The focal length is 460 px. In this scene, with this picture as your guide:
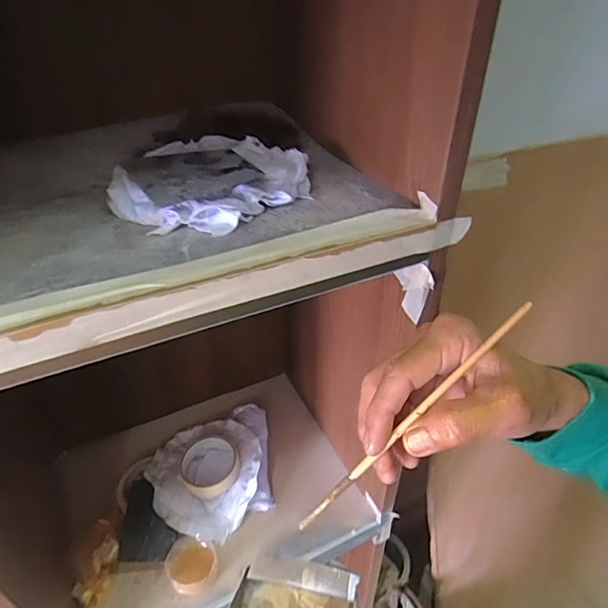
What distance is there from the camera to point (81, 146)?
48.2cm

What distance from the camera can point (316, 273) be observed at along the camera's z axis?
0.339 metres

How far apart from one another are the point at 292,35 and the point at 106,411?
735 mm

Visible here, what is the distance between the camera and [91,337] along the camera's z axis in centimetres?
28.5

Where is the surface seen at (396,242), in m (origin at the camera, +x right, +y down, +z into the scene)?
(0.073, -0.048, 0.359)

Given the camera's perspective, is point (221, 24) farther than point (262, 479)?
No

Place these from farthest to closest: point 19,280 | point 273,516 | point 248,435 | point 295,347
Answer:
1. point 295,347
2. point 248,435
3. point 273,516
4. point 19,280

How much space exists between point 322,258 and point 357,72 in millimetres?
189

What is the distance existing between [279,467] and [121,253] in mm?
520

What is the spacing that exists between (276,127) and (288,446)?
20.04 inches

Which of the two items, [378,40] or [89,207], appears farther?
[89,207]

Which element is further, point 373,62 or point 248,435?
point 248,435

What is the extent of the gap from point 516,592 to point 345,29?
1420 millimetres

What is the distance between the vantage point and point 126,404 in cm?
89.8

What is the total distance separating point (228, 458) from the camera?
697 millimetres

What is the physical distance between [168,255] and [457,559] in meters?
1.237

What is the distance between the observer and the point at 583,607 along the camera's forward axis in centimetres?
124.0

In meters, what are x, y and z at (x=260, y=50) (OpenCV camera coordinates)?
(-0.055, -0.317, 0.572)

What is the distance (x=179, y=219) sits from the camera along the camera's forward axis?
34.7cm

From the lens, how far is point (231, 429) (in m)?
0.740

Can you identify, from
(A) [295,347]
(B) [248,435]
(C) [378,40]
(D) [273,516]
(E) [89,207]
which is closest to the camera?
(C) [378,40]

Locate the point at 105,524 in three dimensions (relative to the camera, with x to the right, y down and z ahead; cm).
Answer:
(-27.3, 30.4, 63.0)

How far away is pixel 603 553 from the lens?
1211 millimetres
